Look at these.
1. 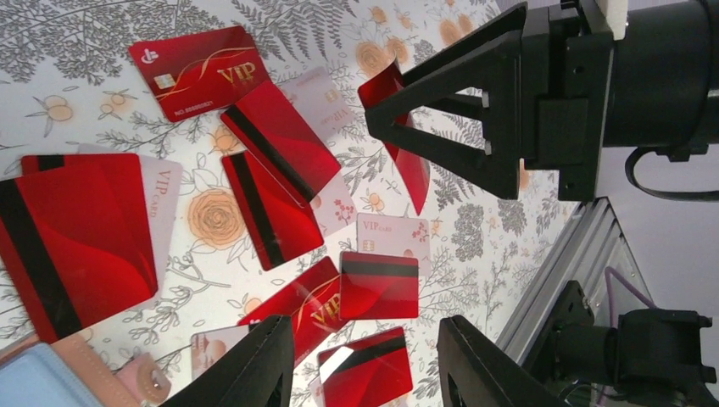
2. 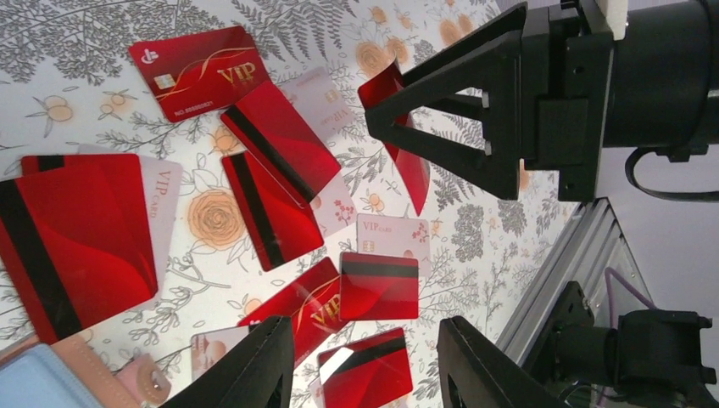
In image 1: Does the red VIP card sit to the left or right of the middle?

left

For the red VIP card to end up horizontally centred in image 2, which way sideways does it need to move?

right

